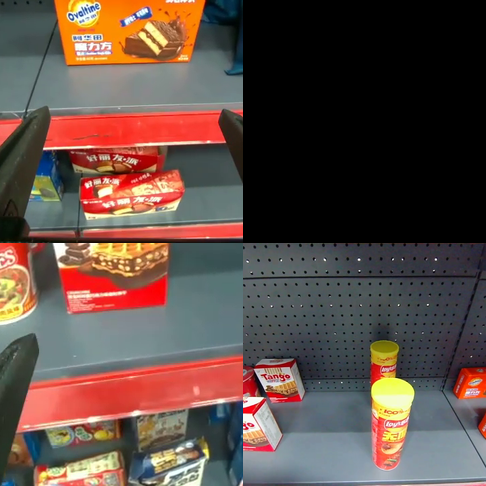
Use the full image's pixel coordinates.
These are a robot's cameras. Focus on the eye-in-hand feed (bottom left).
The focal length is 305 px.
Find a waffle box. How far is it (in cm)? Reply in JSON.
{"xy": [105, 248], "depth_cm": 25.7}
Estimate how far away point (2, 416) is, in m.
0.093
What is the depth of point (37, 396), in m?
0.245
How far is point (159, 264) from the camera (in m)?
0.275
